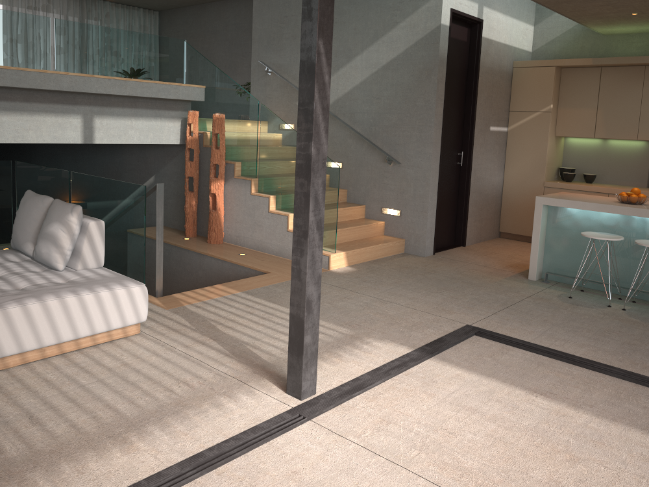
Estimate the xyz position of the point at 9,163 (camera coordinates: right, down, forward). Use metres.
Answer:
(-3.57, -0.90, 6.43)

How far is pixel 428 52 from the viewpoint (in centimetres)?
664

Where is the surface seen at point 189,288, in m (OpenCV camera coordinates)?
(-1.64, 0.54, 7.02)

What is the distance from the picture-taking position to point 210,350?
12.9 feet

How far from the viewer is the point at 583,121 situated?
25.4 ft

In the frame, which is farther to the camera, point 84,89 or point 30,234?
point 84,89

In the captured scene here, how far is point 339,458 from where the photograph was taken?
2.81m

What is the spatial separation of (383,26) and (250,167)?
2438 mm

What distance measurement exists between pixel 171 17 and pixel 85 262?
11781mm

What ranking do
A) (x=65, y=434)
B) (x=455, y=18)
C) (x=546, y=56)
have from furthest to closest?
(x=546, y=56) > (x=455, y=18) > (x=65, y=434)

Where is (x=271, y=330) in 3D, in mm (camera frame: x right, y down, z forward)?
(-395, 648, 4352)

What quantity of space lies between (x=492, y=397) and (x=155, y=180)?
6132 mm

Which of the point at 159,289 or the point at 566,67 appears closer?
the point at 159,289

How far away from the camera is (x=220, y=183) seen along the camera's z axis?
7061 mm

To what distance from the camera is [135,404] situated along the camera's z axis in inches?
125

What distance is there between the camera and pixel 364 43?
722cm

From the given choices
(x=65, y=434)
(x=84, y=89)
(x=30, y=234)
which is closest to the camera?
(x=65, y=434)

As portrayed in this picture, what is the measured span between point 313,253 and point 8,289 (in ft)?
6.82

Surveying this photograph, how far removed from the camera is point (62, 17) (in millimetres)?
12848

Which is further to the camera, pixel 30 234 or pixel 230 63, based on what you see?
pixel 230 63

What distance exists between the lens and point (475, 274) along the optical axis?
20.7ft

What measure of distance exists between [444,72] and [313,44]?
4.19 metres

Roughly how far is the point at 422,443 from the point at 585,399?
1216mm
